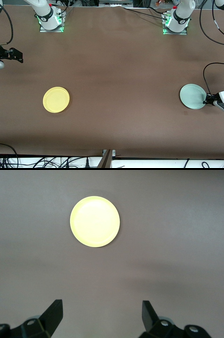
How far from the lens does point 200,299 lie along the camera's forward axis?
0.564 meters

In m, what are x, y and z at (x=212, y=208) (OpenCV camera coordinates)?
(0.371, -0.169, 0.499)

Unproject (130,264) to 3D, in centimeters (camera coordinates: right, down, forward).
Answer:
(6.9, 3.8, 54.7)

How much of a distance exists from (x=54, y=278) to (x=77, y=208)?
30.2 cm

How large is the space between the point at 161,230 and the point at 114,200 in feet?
0.693

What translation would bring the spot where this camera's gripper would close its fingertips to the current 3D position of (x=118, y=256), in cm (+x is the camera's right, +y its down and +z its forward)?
(3.2, -5.0, 37.9)

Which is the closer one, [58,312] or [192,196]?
[58,312]

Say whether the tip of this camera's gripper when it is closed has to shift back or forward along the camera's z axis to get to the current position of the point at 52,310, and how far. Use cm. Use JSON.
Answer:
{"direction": "back", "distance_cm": 4.0}

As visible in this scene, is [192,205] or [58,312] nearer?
[58,312]

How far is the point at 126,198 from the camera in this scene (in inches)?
19.71

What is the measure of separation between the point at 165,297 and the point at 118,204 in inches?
16.76

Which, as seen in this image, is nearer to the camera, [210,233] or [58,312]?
[58,312]

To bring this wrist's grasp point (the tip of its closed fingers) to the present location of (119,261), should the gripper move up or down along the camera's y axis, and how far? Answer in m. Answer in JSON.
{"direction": "up", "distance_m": 0.030}

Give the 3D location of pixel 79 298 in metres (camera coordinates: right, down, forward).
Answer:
(-0.145, 0.190, 0.582)

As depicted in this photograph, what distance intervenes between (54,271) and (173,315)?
0.539 m

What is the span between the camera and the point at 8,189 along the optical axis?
1.656 ft

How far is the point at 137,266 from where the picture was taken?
54.8 cm

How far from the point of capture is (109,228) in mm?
517

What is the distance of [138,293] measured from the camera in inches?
22.37

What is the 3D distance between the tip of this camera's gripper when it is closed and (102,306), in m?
0.456

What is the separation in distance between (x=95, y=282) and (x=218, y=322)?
0.560 meters

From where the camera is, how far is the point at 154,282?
557mm

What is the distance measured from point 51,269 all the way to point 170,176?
58.0 centimetres

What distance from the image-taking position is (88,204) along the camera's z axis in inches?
19.76

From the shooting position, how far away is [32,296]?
23.08 inches
